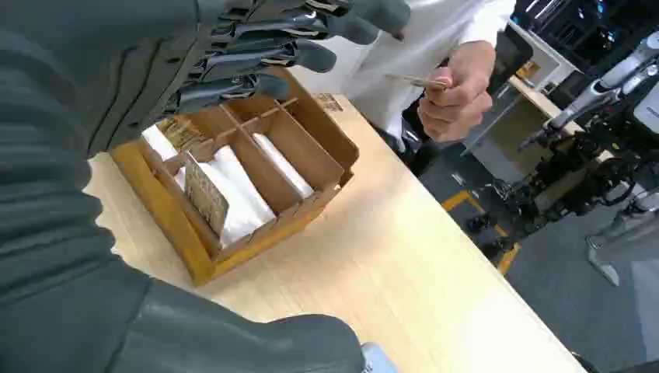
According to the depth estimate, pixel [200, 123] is 36.0 cm from the camera.
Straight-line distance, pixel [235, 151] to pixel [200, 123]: 6.2 cm.
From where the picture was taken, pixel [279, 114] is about 34.9 cm away.
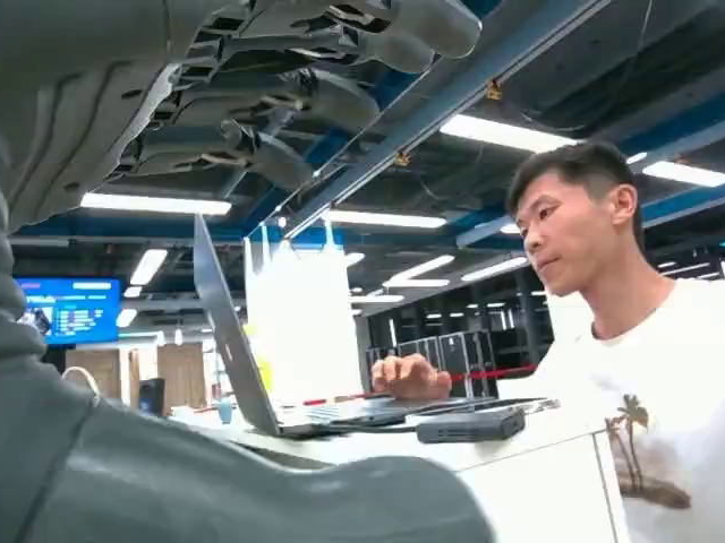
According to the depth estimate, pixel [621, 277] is 66.8 cm from the camera.
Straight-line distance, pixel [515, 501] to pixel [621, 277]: 42.4 cm.
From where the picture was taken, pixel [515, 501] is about 36.1 cm away.
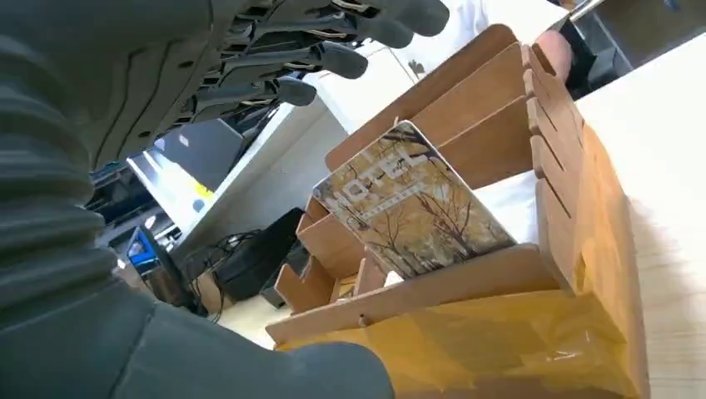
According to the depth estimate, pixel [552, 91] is 18.9 cm from the camera.
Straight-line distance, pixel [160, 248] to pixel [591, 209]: 128.0 cm.
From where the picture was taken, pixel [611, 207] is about 18.0 cm away.
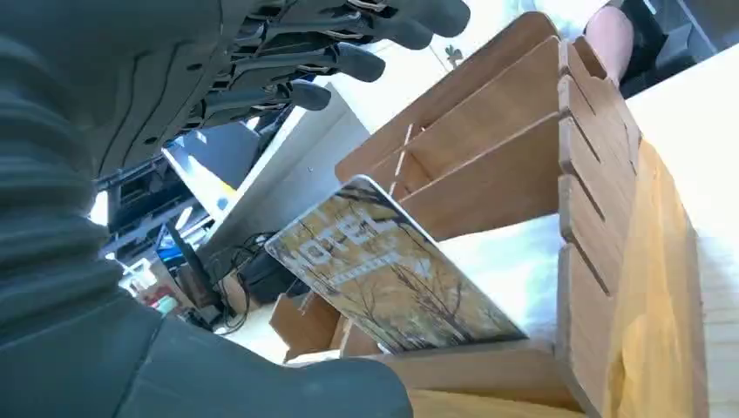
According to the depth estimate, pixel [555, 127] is 13.2 cm from the camera.
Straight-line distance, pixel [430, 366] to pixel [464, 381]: 1.1 cm.
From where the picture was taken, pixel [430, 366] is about 11.5 cm away.
